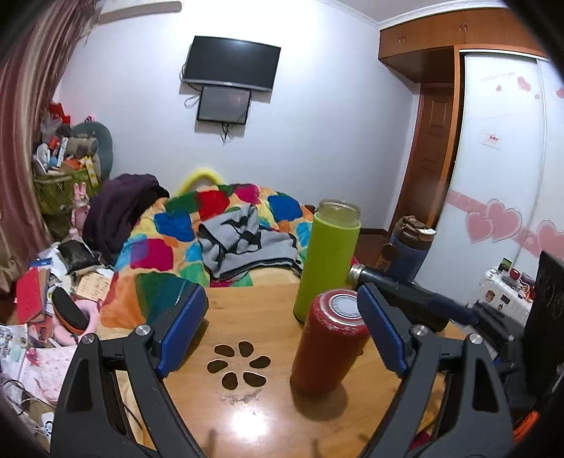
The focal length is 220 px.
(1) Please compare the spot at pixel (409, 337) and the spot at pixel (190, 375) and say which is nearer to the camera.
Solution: The spot at pixel (409, 337), it seems.
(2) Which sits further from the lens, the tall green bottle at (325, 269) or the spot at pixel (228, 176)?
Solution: I think the spot at pixel (228, 176).
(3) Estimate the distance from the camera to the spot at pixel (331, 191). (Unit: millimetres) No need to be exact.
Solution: 2206 mm from the camera.
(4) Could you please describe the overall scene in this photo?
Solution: This is a cluttered room with a wooden-topped table in front of a bed with a colourful patterned cover. A green cylindrical container and a reddish-brown one stand on the table, near a dark paw-print design. There is a pale wall behind, a curtain on the left, and white wardrobe doors with pink hearts on the right.
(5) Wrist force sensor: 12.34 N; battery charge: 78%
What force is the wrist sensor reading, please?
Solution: 12.34 N
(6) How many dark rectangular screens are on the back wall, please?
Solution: Two screens.
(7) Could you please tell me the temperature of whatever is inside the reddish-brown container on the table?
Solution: I'm sorry, but I can't tell its temperature from a photo.
